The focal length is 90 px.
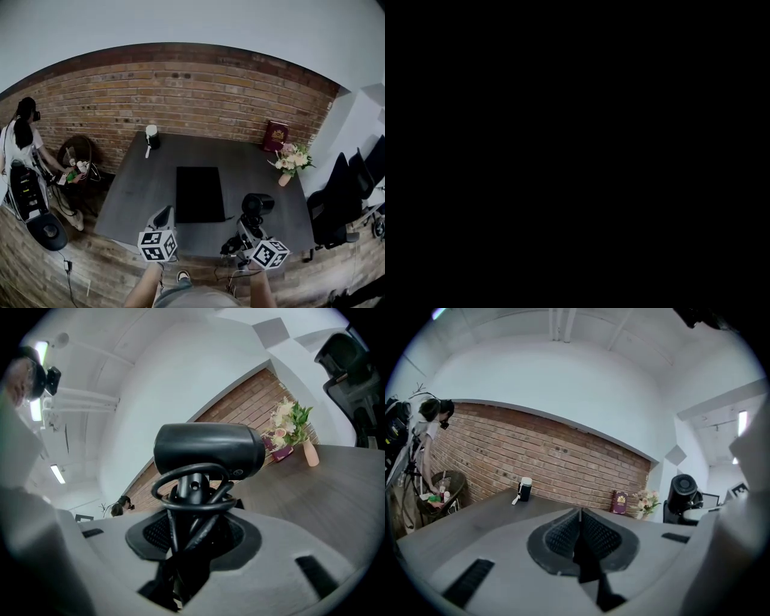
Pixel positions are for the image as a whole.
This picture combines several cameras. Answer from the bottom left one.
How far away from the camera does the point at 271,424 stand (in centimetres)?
56.0

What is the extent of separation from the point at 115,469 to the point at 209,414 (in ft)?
6.53

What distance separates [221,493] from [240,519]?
0.093 feet

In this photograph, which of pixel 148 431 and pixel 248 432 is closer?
pixel 248 432

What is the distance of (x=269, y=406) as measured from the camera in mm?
540

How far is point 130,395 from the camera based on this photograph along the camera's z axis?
1064 mm

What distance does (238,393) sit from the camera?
63.2 centimetres

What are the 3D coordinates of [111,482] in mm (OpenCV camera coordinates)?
(-2120, 604, 1847)

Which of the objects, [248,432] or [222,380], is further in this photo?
[222,380]

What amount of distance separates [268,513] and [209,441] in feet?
1.29

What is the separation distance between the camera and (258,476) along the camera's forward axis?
0.57 meters

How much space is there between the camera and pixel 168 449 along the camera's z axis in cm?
8.6

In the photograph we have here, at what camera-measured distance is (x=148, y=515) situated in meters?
0.07

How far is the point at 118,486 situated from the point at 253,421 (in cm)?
253.5

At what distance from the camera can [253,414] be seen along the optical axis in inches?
24.04

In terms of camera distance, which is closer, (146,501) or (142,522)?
(142,522)

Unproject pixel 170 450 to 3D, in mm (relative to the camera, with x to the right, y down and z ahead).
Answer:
(-21, -8, 86)
